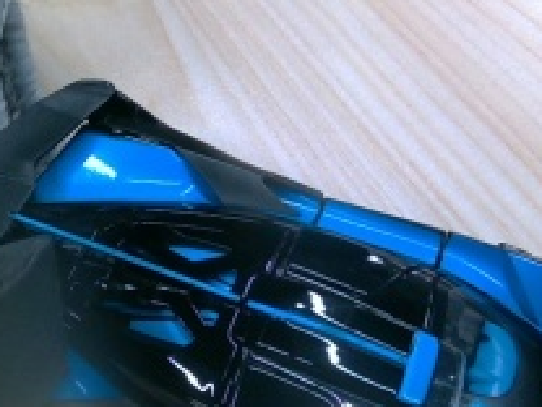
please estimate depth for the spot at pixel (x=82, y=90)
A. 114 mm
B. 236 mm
A

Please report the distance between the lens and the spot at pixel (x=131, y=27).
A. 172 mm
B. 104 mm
A

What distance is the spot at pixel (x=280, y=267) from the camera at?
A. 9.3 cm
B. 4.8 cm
A

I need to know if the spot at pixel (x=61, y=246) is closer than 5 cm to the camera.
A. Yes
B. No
B

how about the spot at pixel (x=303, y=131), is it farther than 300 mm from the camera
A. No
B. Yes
A

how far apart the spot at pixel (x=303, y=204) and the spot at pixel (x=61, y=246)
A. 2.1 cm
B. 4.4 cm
B

